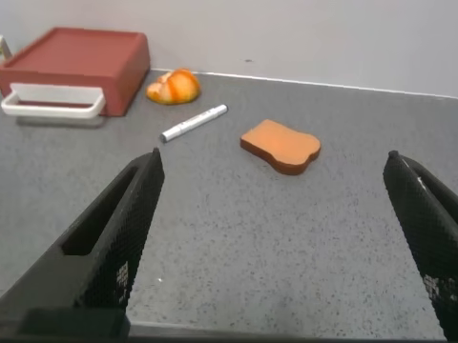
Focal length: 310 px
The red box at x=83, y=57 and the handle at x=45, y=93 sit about 95 millimeters from each other.
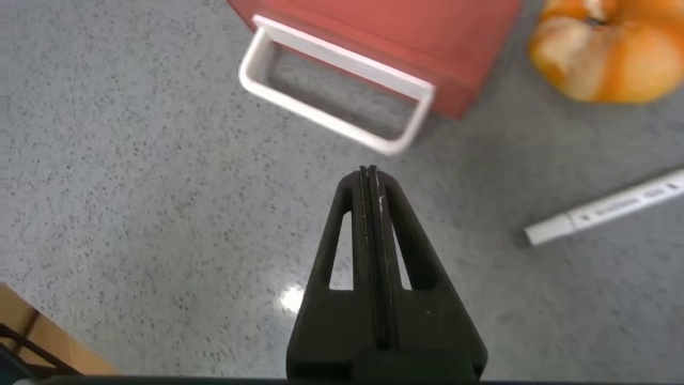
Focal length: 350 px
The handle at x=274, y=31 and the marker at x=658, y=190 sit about 303 millimeters from each other.
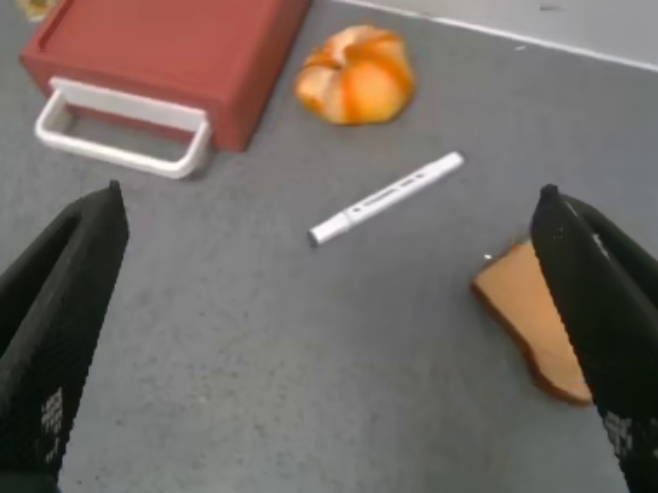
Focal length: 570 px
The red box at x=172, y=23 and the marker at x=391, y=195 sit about 234 millimeters from each other.
